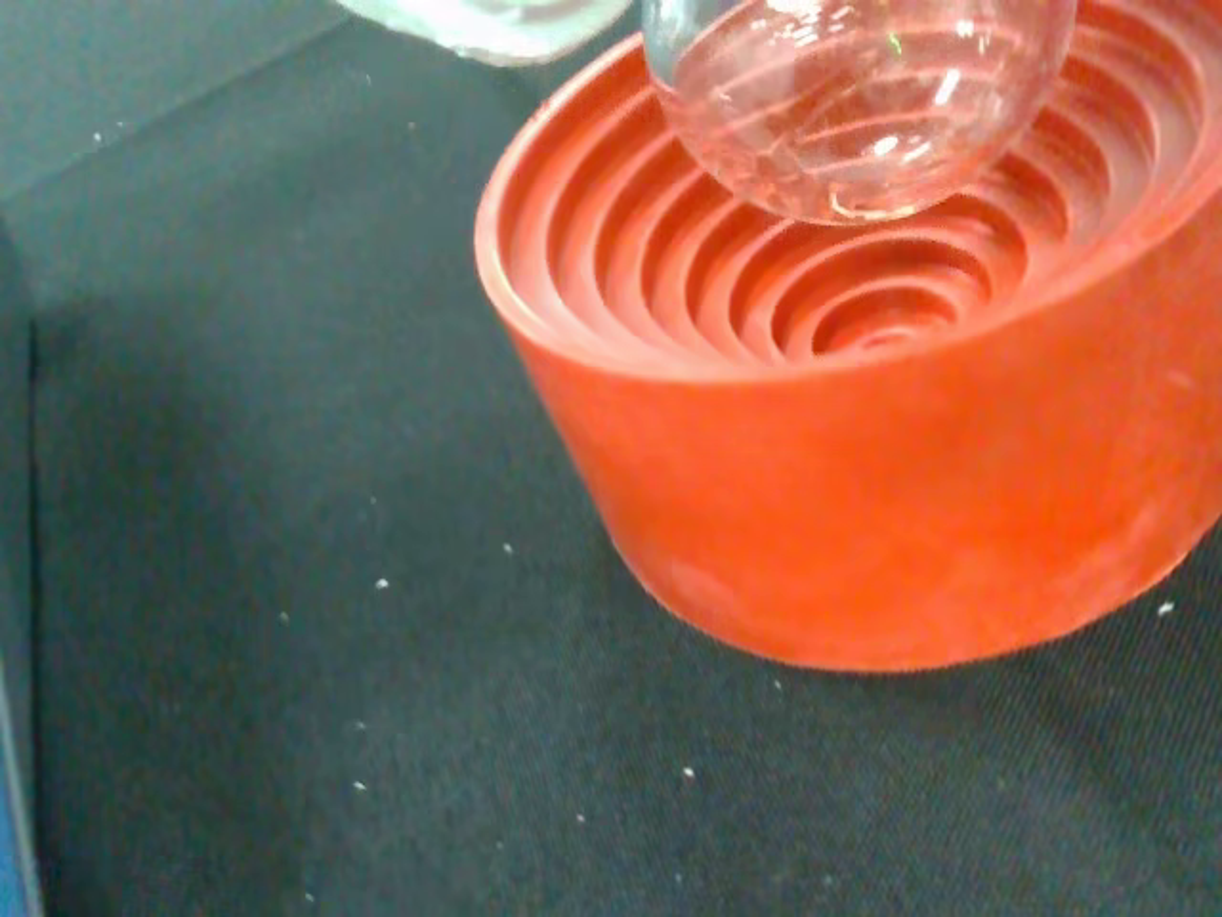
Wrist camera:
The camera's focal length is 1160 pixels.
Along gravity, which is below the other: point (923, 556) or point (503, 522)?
Point (503, 522).
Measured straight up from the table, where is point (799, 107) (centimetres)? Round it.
5 centimetres.
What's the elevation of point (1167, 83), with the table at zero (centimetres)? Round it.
4 centimetres.
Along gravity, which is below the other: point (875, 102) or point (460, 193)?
Point (460, 193).
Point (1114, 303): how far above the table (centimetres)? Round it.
5 centimetres.
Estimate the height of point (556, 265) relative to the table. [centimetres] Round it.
4 centimetres.
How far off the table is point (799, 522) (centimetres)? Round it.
3 centimetres.
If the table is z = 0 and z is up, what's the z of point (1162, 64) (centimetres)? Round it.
4 centimetres.
